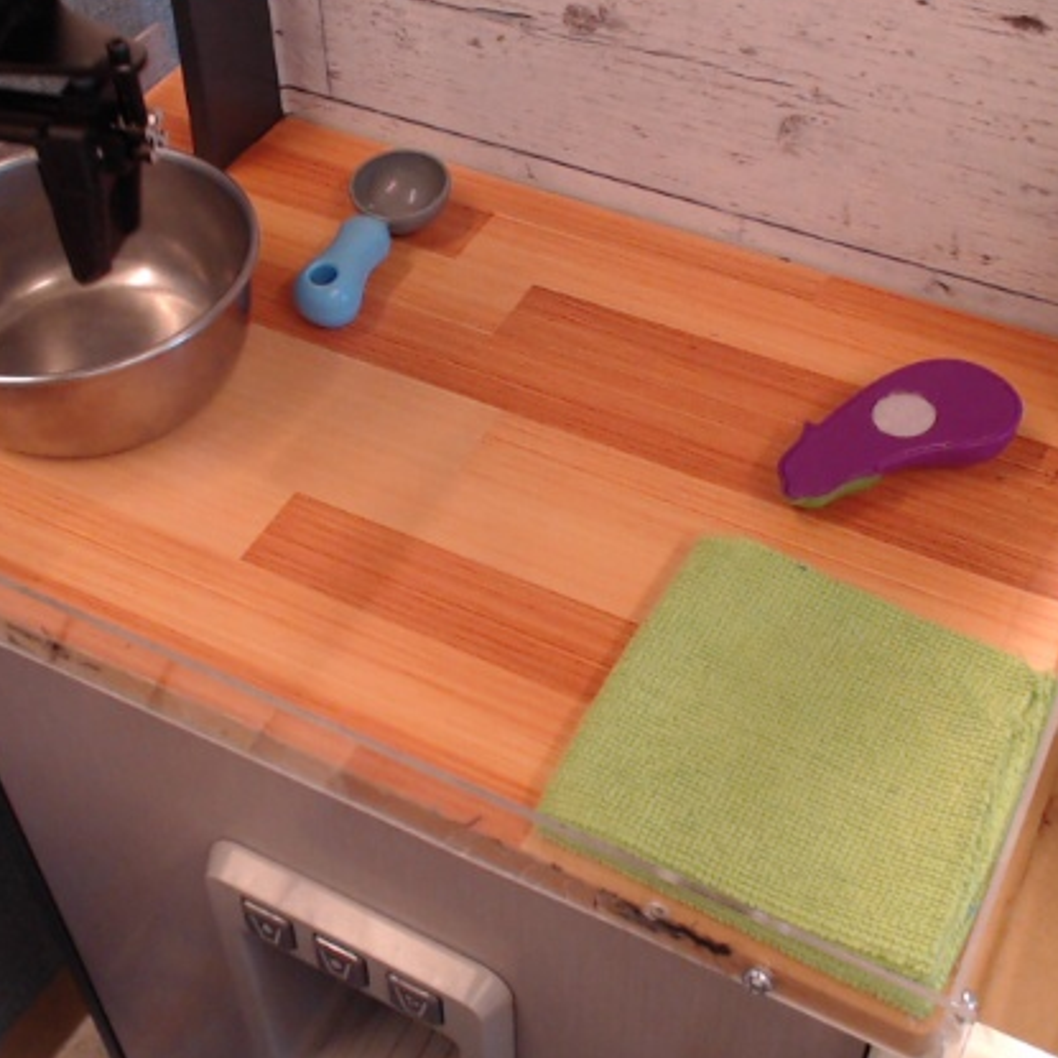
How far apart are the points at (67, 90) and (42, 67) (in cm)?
1.3
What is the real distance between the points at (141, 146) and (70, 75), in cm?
2.4
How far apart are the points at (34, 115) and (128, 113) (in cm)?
2.6
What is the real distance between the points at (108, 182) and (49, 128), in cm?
2.1
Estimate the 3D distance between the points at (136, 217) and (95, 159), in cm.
4.0
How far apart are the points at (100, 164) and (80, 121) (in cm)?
1.2
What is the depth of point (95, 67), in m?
0.37
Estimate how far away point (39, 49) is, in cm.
37.5
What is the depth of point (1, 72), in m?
0.37
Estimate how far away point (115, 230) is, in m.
0.42
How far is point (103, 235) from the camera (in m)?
0.40
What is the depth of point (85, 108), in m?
0.38
